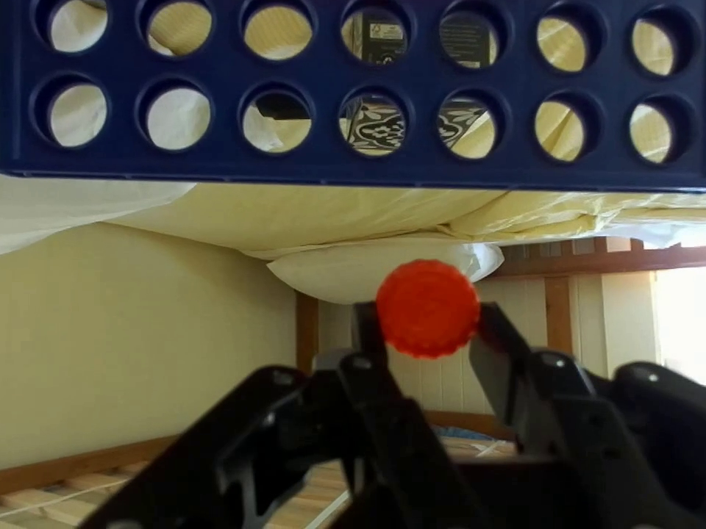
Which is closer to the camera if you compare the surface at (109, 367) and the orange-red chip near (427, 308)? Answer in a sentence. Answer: It looks like the orange-red chip near (427, 308) is nearer.
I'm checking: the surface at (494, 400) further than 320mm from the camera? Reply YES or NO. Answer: NO
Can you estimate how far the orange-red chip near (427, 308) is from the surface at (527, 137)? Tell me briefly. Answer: Estimated: 89mm.
